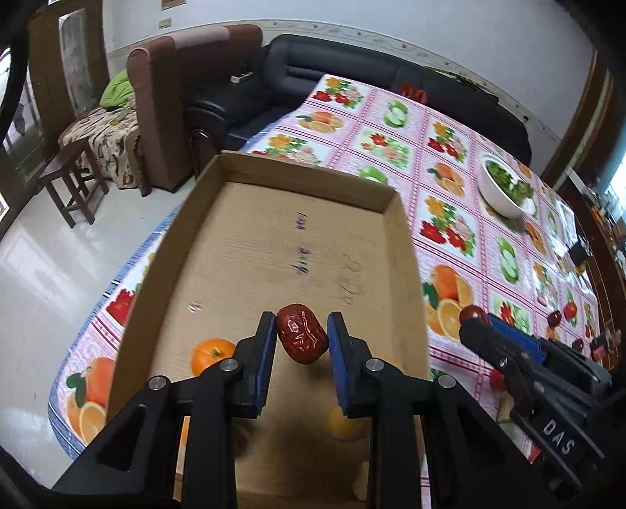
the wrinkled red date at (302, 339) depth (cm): 11
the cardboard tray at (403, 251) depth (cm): 22
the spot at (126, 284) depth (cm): 18
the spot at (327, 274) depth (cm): 21
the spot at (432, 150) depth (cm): 38
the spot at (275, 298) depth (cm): 19
